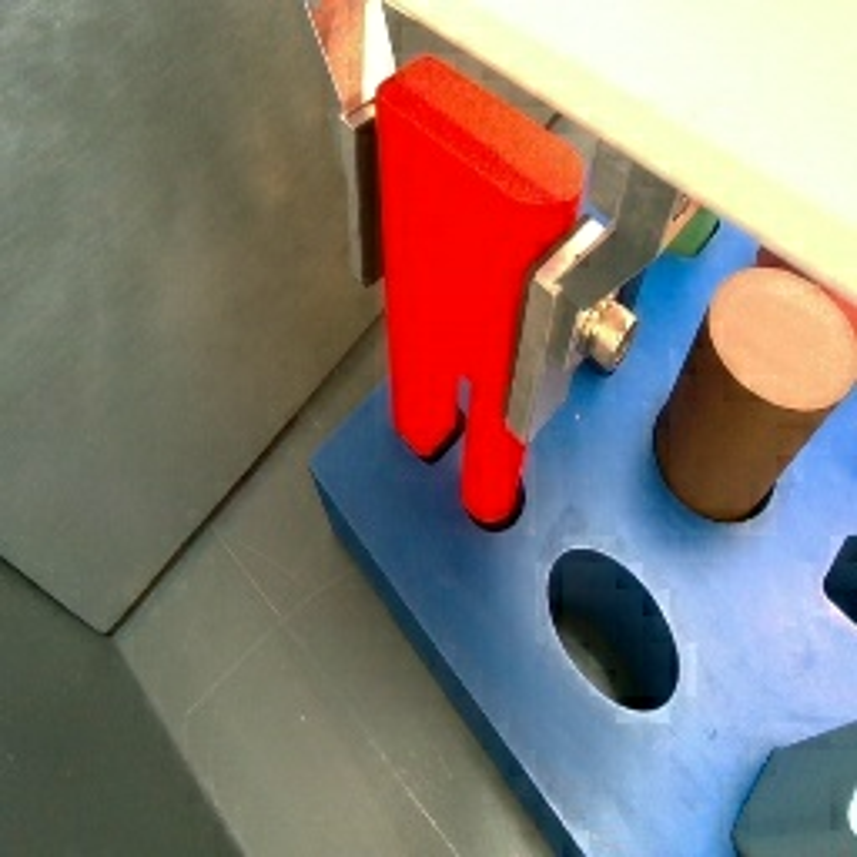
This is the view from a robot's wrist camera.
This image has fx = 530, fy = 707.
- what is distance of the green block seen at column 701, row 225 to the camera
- 22.5 cm
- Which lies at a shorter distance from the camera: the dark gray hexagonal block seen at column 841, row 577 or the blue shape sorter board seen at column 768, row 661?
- the blue shape sorter board
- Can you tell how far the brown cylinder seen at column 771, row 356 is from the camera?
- 14.8 cm
